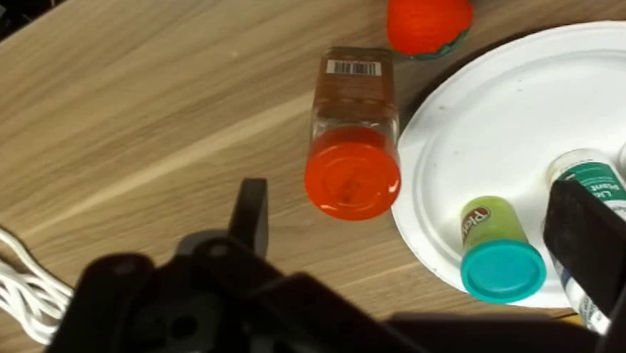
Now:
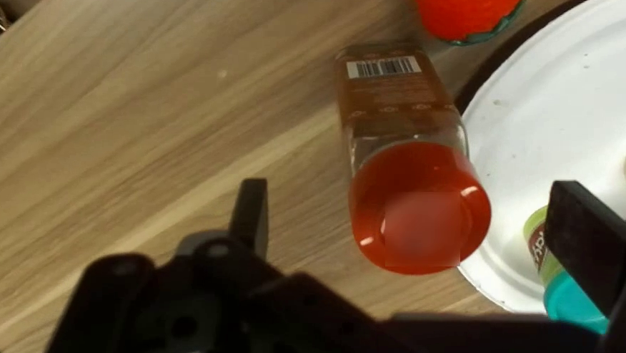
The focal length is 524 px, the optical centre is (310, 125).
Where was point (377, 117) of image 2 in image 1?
[337, 105]
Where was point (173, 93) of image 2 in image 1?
[194, 63]
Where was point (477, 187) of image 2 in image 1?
[395, 166]
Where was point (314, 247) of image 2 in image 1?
[290, 202]
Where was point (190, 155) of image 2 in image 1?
[201, 113]
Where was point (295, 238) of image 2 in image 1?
[276, 193]
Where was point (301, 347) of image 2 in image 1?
on the gripper
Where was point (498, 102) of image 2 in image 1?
[443, 108]
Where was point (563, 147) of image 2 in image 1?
[497, 151]
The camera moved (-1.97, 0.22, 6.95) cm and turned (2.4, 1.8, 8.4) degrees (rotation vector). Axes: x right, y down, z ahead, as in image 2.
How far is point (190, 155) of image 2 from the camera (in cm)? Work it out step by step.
Same point in image 1: (201, 113)
Lens distortion: small
Corrected for the turn = (201, 113) rotated by (-2.4, -1.8, -8.4) degrees = (185, 152)
Parallax in x = 185 − 190 = -5 px, too small to triangulate
Estimated depth ≈ 27.7 cm
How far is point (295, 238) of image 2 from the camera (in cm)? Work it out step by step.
Same point in image 1: (276, 193)
Lens distortion: small
Corrected for the turn = (276, 193) rotated by (-2.4, -1.8, -8.4) degrees = (271, 221)
Parallax in x = 271 − 295 = -24 px
Pixels from centre = 271 − 310 = -39 px
Depth = (focal length × move right − pixels from centre × move ahead) ÷ parallax = (524 × (-1.97) − (-39) × 6.95) ÷ (-24) = (-1032.28 − (-271.05)) ÷ (-24) = -761.23 ÷ (-24) = 31.7 cm
